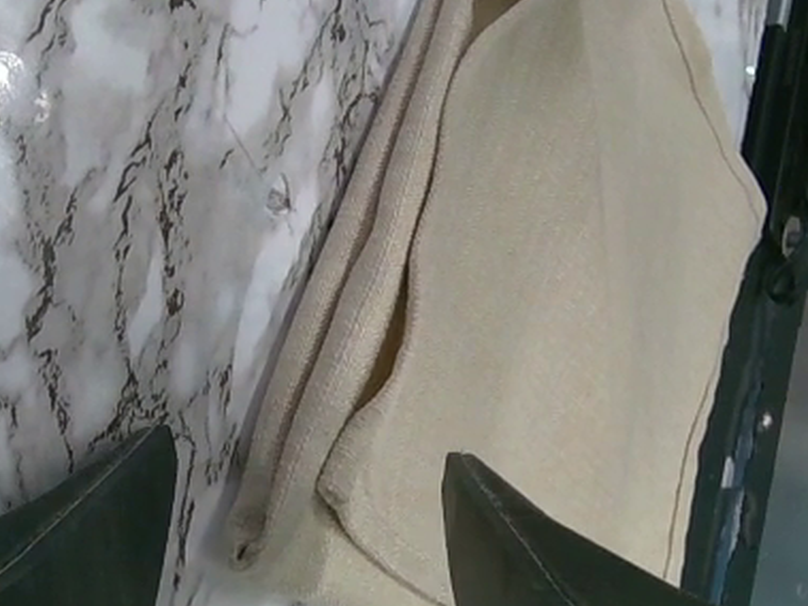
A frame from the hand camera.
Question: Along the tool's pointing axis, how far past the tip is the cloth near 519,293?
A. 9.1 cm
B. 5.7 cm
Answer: A

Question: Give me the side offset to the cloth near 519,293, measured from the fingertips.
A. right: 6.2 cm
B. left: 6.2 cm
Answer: A

